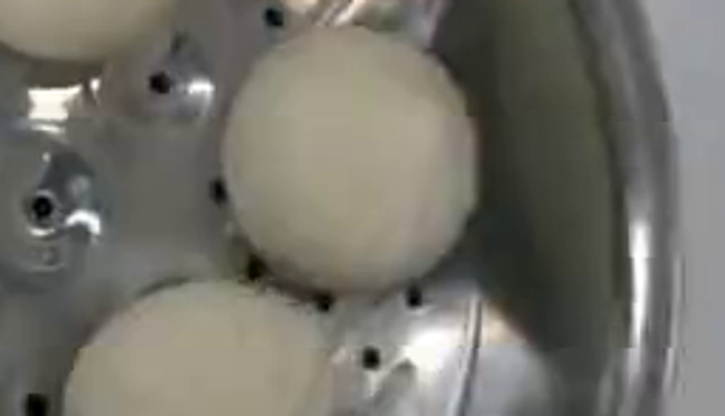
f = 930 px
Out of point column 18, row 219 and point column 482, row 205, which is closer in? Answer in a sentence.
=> Measured from the camera, the closer of point column 18, row 219 and point column 482, row 205 is point column 18, row 219.
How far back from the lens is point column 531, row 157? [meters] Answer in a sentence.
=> The picture puts point column 531, row 157 at a depth of 0.275 metres.
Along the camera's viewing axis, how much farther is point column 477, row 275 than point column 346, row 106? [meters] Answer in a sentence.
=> Relative to the camera, point column 477, row 275 is deeper than point column 346, row 106 by 0.043 metres.
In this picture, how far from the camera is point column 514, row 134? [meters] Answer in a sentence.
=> From the lens, point column 514, row 134 is about 0.279 metres away.
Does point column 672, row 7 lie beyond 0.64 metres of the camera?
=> no
